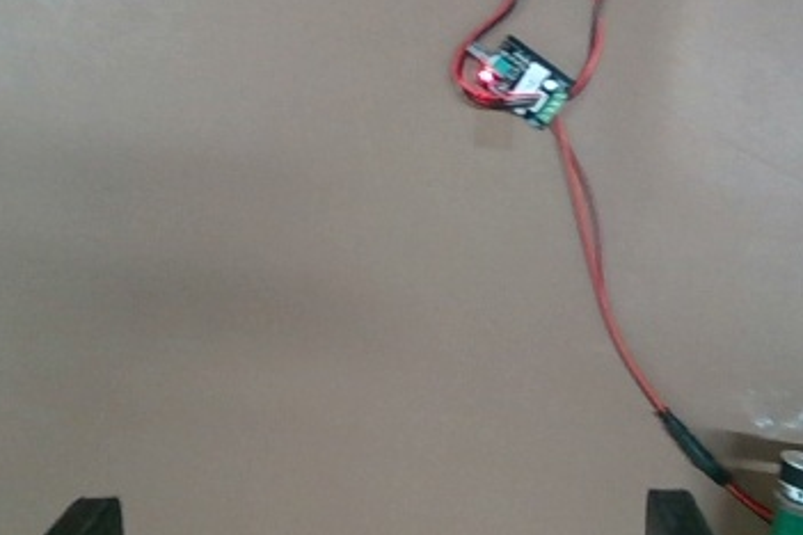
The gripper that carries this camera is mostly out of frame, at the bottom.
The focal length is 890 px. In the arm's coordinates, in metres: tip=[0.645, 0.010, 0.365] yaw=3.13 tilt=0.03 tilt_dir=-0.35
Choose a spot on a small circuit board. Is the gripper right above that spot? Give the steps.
Small circuit board: pixel (513, 72)
Spot straight below the gripper: (445, 232)
Error right in the image ≈ 0.042 m
Error up in the image ≈ 0.095 m
Image right, in the arm's axes = (cos(yaw), sin(yaw)) = (cos(3.13), sin(3.13)) = (-1.000, 0.012)
Image up, in the arm's axes = (-sin(yaw), cos(yaw)) = (-0.012, -1.000)
Move = error right × image right + error up × image up = 0.042 × (-1.000, 0.012) + 0.095 × (-0.012, -1.000) = (-0.043, -0.094) m
Goal = tip + move = (0.645, 0.010) + (-0.043, -0.094) = (0.602, -0.084) m
Distance to move = √((-0.043)² + (-0.094)²) = 0.103 m
Lined up (within 0.02 m)? 0.103 ≥ 0.02, so no
